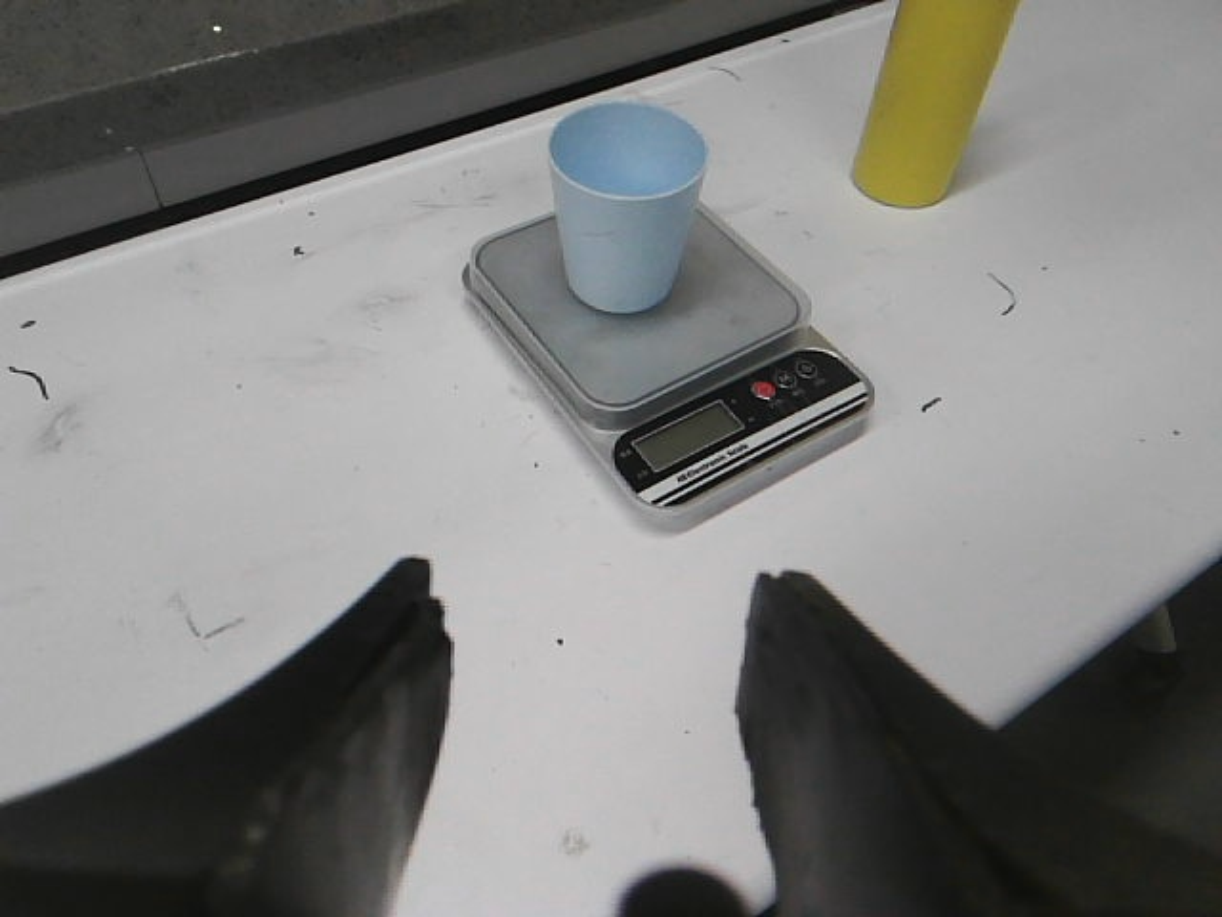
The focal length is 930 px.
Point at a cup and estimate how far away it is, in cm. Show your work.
Location: (631, 161)
Edge pixels: (628, 102), (628, 312)
Apparent size = 312 − 102 = 210 px
Physical size ≈ 10.1 cm
Depth = focal length × physical size ÷ apparent size = 930 × 10.1 ÷ 210 = 44.7 cm
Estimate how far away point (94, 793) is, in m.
0.07
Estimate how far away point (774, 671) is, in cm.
11.4
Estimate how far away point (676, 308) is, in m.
0.48
